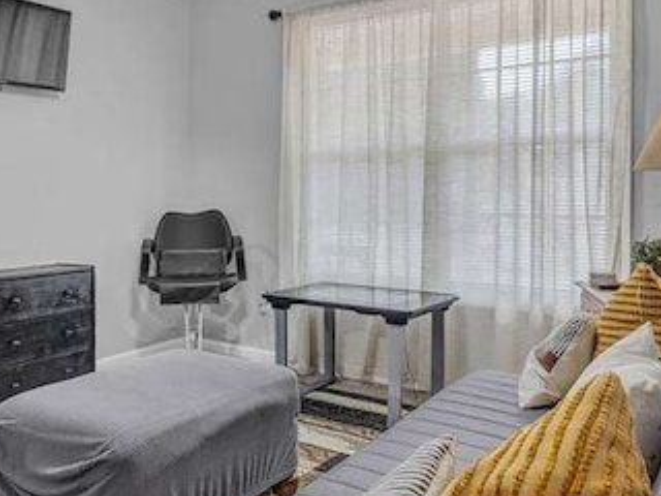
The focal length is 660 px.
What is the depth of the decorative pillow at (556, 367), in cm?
195.2
